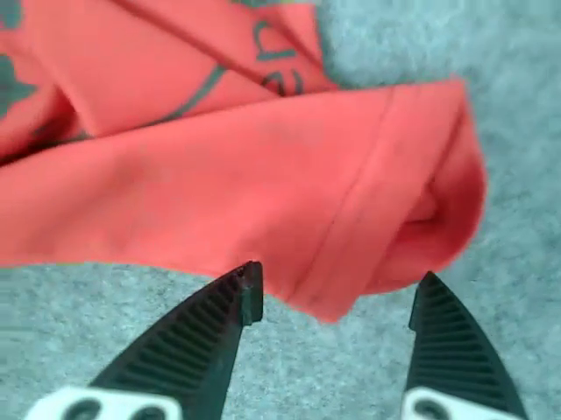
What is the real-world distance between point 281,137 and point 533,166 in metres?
0.090

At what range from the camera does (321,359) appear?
0.551 ft

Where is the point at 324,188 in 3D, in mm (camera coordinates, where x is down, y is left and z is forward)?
(-8, -12, 138)

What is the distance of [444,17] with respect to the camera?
0.405 feet

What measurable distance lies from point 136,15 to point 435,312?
121 millimetres

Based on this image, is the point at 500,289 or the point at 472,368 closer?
the point at 472,368

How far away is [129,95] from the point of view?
12.4cm

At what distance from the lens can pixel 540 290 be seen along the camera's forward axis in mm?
158

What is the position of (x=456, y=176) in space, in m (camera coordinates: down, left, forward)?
(-0.011, -0.055, 0.131)

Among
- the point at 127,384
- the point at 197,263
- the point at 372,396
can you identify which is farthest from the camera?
the point at 372,396

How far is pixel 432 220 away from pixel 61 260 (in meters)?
0.135

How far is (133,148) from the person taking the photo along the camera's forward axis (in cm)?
12.4

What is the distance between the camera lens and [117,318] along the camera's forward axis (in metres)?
0.161

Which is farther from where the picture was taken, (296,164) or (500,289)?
(500,289)

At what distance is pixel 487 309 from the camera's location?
0.161 m

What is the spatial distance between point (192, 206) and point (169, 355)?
0.192 ft

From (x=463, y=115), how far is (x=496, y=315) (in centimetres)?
8.8

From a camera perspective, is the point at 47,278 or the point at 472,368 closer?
the point at 472,368

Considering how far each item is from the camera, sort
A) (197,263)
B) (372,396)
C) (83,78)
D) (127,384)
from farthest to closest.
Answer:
1. (372,396)
2. (197,263)
3. (83,78)
4. (127,384)

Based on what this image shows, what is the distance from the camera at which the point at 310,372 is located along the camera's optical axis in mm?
170

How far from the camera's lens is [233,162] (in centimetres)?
13.3

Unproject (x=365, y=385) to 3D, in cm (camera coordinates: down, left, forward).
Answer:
(7.7, -3.4, 17.3)

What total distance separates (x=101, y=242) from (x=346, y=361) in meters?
0.109
